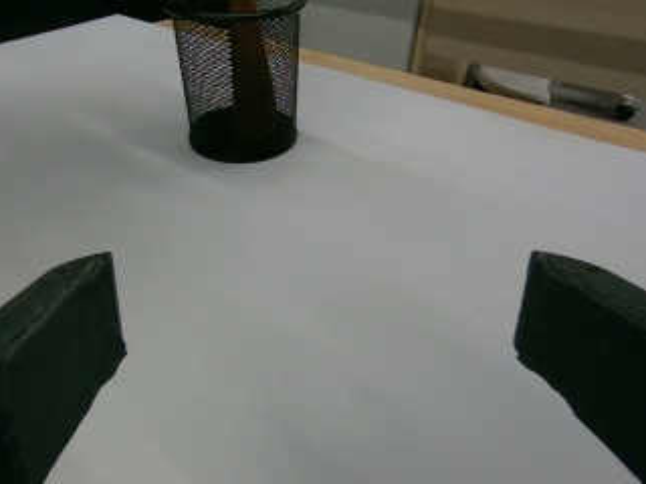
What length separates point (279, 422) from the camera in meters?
0.165

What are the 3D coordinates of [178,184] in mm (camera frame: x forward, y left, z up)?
(281, 95, 38)

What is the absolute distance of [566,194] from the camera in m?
0.296

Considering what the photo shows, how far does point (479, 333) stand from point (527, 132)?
22.3 centimetres

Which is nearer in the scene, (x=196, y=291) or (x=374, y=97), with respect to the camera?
(x=196, y=291)

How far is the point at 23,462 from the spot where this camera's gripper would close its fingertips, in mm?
72

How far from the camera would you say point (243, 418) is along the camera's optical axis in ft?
0.540

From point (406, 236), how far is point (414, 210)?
0.027 m

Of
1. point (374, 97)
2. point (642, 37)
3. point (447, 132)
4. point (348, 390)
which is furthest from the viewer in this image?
point (642, 37)

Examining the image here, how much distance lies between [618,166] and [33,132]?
1.436ft

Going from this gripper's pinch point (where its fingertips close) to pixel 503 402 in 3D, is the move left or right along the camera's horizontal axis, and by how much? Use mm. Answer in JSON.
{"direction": "right", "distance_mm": 73}

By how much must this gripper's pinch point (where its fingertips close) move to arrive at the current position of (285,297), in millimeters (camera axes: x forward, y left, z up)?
(100, 16, -21)

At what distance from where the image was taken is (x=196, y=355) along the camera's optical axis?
18.4 cm

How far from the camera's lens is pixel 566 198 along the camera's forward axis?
0.292m

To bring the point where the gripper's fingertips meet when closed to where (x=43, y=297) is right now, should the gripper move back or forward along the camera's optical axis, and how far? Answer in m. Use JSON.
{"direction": "back", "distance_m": 0.047}

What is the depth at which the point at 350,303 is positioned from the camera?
0.699 ft

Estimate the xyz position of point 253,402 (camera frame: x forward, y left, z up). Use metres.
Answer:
(0.170, 0.027, -0.063)

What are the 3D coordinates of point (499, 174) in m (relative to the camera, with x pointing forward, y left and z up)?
(0.311, -0.119, 0.046)

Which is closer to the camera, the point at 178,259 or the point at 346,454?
the point at 346,454

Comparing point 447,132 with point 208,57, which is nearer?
point 208,57

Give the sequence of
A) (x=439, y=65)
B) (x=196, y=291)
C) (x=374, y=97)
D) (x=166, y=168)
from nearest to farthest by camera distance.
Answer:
1. (x=196, y=291)
2. (x=166, y=168)
3. (x=374, y=97)
4. (x=439, y=65)

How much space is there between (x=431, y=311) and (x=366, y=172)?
0.405 ft

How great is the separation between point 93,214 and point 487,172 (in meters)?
0.259

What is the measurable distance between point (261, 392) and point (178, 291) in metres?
0.070

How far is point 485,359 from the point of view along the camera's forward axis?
194 millimetres

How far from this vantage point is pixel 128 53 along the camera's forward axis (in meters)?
0.476

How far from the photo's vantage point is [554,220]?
27.4 centimetres
